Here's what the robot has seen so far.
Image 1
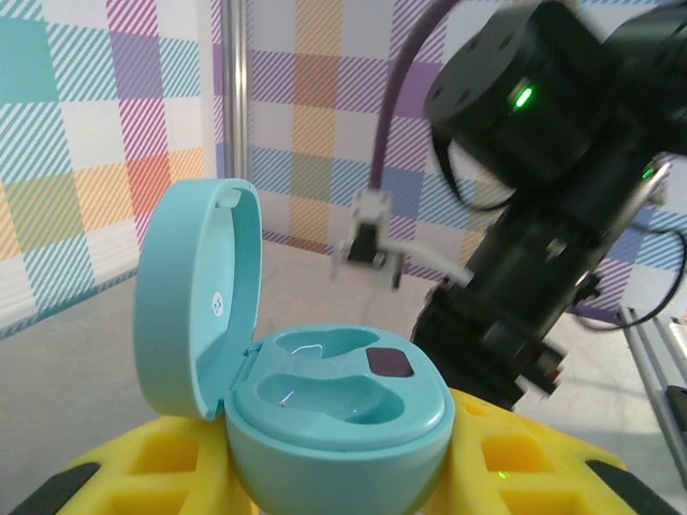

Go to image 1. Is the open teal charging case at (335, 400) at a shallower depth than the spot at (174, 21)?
Yep
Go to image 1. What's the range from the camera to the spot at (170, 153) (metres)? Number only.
0.715
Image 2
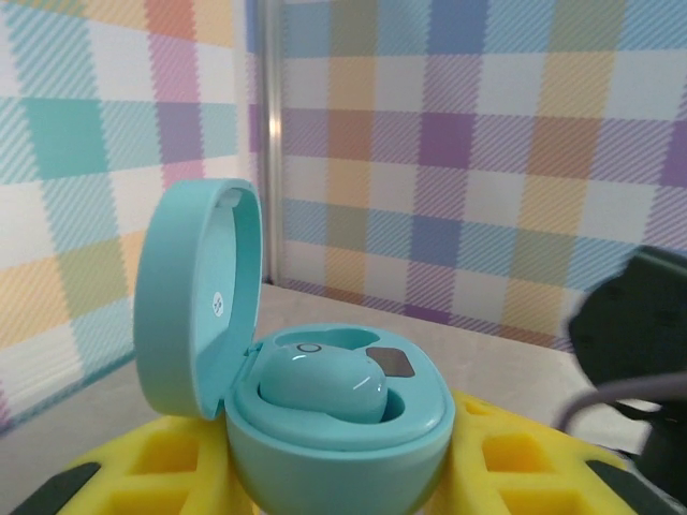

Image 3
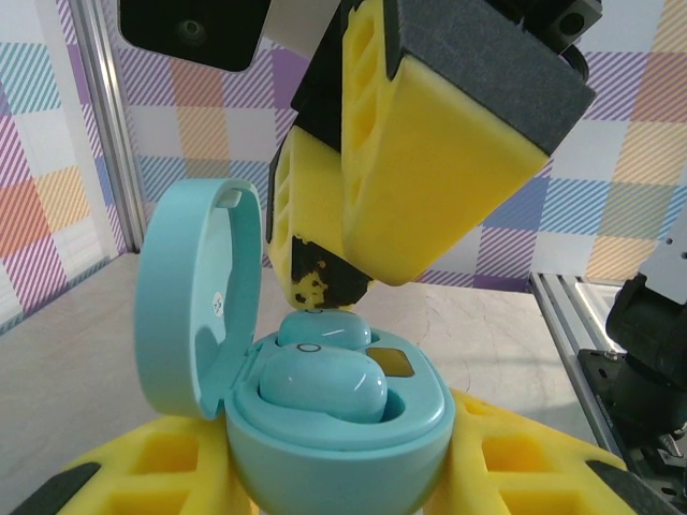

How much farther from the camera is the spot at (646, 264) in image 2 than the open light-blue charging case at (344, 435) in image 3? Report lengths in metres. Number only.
0.137
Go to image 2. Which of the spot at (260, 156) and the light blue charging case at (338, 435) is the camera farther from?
spot at (260, 156)
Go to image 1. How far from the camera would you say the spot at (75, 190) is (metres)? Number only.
0.569
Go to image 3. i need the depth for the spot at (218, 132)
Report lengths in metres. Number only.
0.721
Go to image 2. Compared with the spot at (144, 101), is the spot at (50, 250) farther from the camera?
Nope
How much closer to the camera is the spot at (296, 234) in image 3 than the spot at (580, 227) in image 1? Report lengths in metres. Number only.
0.090
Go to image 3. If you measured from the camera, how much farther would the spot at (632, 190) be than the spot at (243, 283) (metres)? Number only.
0.532
